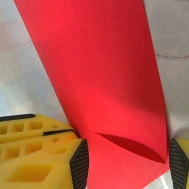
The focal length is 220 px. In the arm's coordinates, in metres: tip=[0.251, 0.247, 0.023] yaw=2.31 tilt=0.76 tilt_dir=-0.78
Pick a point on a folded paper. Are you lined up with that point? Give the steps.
Folded paper: pixel (94, 43)
Where the gripper would land if it went straight down: (148, 133)
Offset right in the image: about -0.032 m
Offset up in the image: about 0.036 m
Image right, in the arm's axes = (cos(yaw), sin(yaw)) = (cos(2.31), sin(2.31)) = (-0.674, 0.739)
Image up, in the arm's axes = (-sin(yaw), cos(yaw)) = (-0.739, -0.674)
Move = offset right * image right + offset up * image up = -0.032 * (-0.674, 0.739) + 0.036 * (-0.739, -0.674) = (-0.005, -0.048) m
New position = tip + move = (0.251, 0.247) + (-0.005, -0.048) = (0.246, 0.199) m
Length of the move = sqrt((-0.005)^2 + (-0.048)^2) = 0.048 m
Lined up (within 0.02 m)? 0.048 >= 0.02, so no
